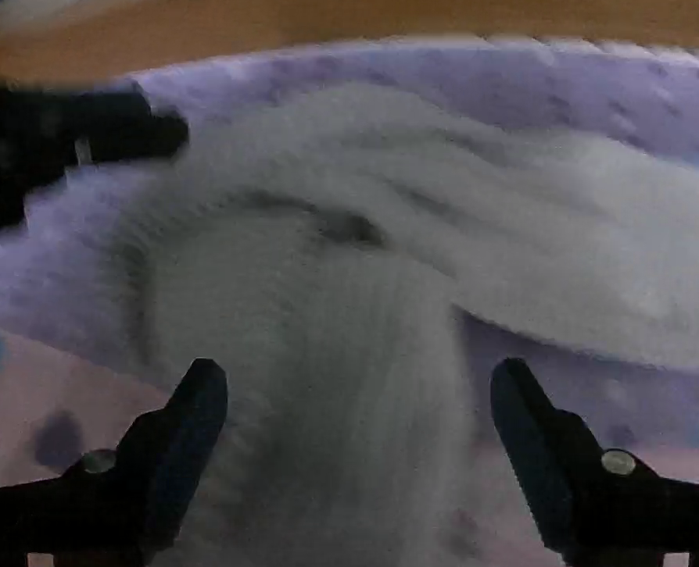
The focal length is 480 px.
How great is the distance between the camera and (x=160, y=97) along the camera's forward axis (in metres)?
0.380

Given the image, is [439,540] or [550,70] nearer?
[439,540]

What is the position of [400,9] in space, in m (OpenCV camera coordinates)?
(0.042, -0.221, 0.341)

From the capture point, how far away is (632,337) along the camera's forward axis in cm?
17.4

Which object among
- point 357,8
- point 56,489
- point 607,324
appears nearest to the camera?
point 56,489

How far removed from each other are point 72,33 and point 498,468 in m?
0.684

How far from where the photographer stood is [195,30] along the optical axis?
417 mm

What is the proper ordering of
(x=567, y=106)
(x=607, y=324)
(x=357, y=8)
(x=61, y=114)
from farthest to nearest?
(x=357, y=8), (x=567, y=106), (x=607, y=324), (x=61, y=114)

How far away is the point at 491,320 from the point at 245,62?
12.45 inches

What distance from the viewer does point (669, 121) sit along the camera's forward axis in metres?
0.243

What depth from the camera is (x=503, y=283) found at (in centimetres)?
19.7

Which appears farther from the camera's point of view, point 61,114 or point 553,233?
point 553,233

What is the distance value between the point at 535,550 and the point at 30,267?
1.225ft

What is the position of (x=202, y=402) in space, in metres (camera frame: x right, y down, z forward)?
(-0.032, 0.027, 0.100)

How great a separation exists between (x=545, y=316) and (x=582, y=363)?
0.027m

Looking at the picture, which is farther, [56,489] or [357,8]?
[357,8]

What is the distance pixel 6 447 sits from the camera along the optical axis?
23.4cm

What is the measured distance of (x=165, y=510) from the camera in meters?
0.075

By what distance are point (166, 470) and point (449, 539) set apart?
122mm

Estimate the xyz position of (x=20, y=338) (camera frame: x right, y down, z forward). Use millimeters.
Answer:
(-230, 44, 279)

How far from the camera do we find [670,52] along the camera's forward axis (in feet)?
0.889

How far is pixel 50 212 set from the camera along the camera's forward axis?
345mm

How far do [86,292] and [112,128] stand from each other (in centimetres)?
17.7
